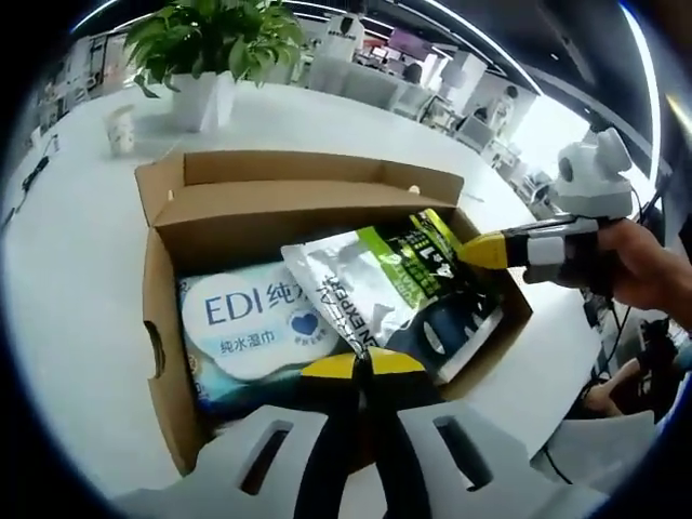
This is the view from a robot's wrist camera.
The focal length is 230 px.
<question>Say the depth of the point at x=400, y=178.</question>
<answer>The z-distance from the camera to the point at x=400, y=178 is 32.6 centimeters.</answer>
<question>So how far away from us is the point at x=201, y=224 in this picture?</question>
<answer>The range from the camera to the point at x=201, y=224 is 11.8 centimeters.</answer>
<question>what depth is the white pot at x=202, y=103 at</question>
<answer>The picture puts the white pot at x=202, y=103 at a depth of 28.2 centimeters.</answer>
